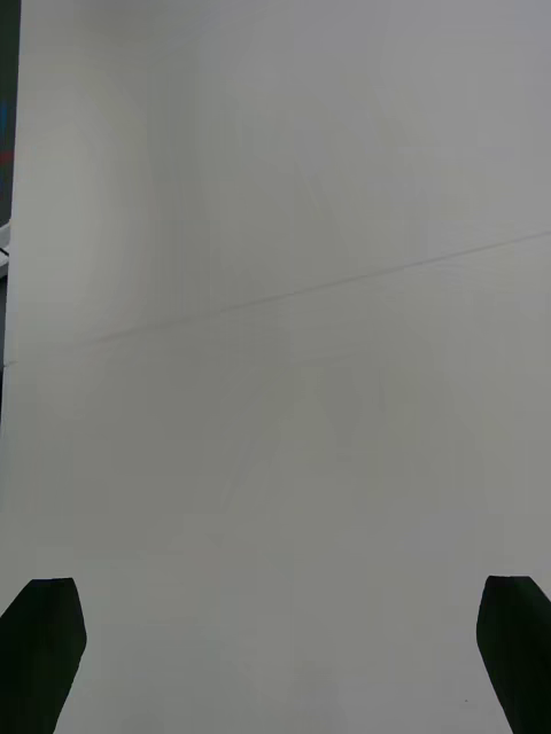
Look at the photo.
The range from the camera to point (229,608) is 306 millimeters.
The camera depth at point (109,45) is 484 millimeters.
The picture puts point (169,359) at a depth of 367 millimeters.
The segment joining point (524,379) and point (421,578) has a length of 142 millimeters.
The distance between the lens and point (421,578) is 277 millimeters.
